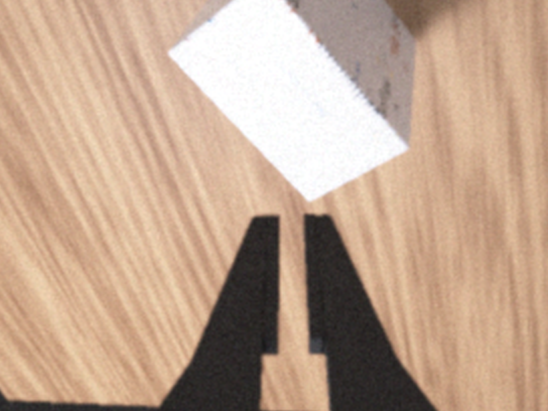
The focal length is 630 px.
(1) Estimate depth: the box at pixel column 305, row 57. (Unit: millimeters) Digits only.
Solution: 193
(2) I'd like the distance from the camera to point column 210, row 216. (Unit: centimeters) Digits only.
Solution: 36.3
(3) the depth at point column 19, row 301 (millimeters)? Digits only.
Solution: 455
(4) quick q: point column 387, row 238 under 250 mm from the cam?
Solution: No.
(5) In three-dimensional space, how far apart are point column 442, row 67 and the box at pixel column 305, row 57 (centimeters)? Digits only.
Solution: 10.4
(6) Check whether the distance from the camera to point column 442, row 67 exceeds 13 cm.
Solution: Yes.
